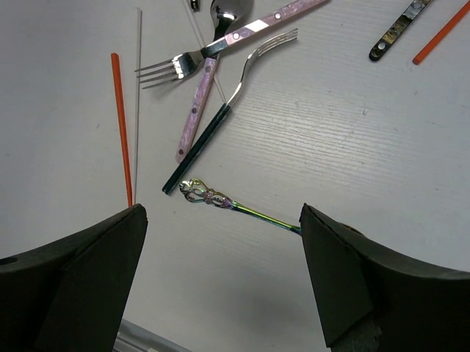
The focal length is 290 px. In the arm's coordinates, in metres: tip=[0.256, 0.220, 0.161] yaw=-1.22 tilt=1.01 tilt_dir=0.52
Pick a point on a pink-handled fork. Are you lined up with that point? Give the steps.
Pink-handled fork: at (220, 44)
Where the gripper would land if lowered straight down: (266, 211)
Offset right in the image ≈ -0.044 m
Offset up in the image ≈ 0.174 m
Image right, in the arm's axes = (cos(yaw), sin(yaw)) = (cos(-1.22), sin(-1.22)) = (0.344, -0.939)
Image up, in the arm's axes = (-sin(yaw), cos(yaw)) = (0.939, 0.344)
Move = offset right × image right + offset up × image up = -0.044 × (0.344, -0.939) + 0.174 × (0.939, 0.344) = (0.148, 0.101) m
Goal = tip + move = (0.256, 0.220) + (0.148, 0.101) = (0.404, 0.321) m
Distance to move = √(0.148² + 0.101²) = 0.179 m
Lined up (within 0.02 m)? 0.179 ≥ 0.02, so no
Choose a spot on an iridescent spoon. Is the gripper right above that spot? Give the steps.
Iridescent spoon: at (220, 199)
Where the gripper would land if lowered straight down: (266, 211)
Offset right in the image ≈ -0.048 m
Offset up in the image ≈ 0.012 m
Image right, in the arm's axes = (cos(yaw), sin(yaw)) = (cos(-1.22), sin(-1.22)) = (0.344, -0.939)
Image up, in the arm's axes = (-sin(yaw), cos(yaw)) = (0.939, 0.344)
Move = offset right × image right + offset up × image up = -0.048 × (0.344, -0.939) + 0.012 × (0.939, 0.344) = (-0.005, 0.049) m
Goal = tip + move = (0.256, 0.220) + (-0.005, 0.049) = (0.251, 0.269) m
Distance to move = √((-0.005)² + 0.049²) = 0.049 m
Lined up (within 0.02 m)? 0.049 ≥ 0.02, so no
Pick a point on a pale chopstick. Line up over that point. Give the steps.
Pale chopstick: at (137, 88)
Where the gripper would land if lowered straight down: (266, 211)
Offset right in the image ≈ -0.149 m
Offset up in the image ≈ 0.142 m
Image right, in the arm's axes = (cos(yaw), sin(yaw)) = (cos(-1.22), sin(-1.22)) = (0.344, -0.939)
Image up, in the arm's axes = (-sin(yaw), cos(yaw)) = (0.939, 0.344)
Move = offset right × image right + offset up × image up = -0.149 × (0.344, -0.939) + 0.142 × (0.939, 0.344) = (0.082, 0.189) m
Goal = tip + move = (0.256, 0.220) + (0.082, 0.189) = (0.338, 0.409) m
Distance to move = √(0.082² + 0.189²) = 0.206 m
Lined up before the move (within 0.02 m)? 0.206 ≥ 0.02, so no
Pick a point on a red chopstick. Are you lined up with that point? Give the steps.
Red chopstick: at (121, 124)
Where the gripper would land if lowered straight down: (266, 211)
Offset right in the image ≈ -0.168 m
Offset up in the image ≈ 0.099 m
Image right, in the arm's axes = (cos(yaw), sin(yaw)) = (cos(-1.22), sin(-1.22)) = (0.344, -0.939)
Image up, in the arm's axes = (-sin(yaw), cos(yaw)) = (0.939, 0.344)
Move = offset right × image right + offset up × image up = -0.168 × (0.344, -0.939) + 0.099 × (0.939, 0.344) = (0.035, 0.192) m
Goal = tip + move = (0.256, 0.220) + (0.035, 0.192) = (0.291, 0.412) m
Distance to move = √(0.035² + 0.192²) = 0.195 m
Lined up (within 0.02 m)? 0.195 ≥ 0.02, so no
